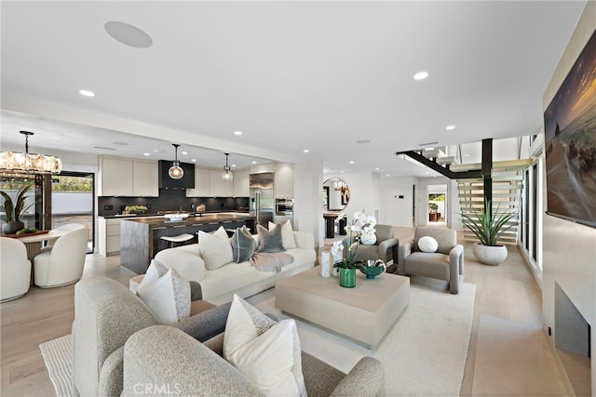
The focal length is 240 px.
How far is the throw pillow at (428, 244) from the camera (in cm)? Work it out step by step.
Opposite edges: (417, 244), (438, 244)
Actual size ≈ 34.8 cm
Size in the image = 438 − 417 = 21 px
Distance from the camera = focal length × actual size ÷ size in the image = 240 × 34.8 ÷ 21 = 397.7 cm
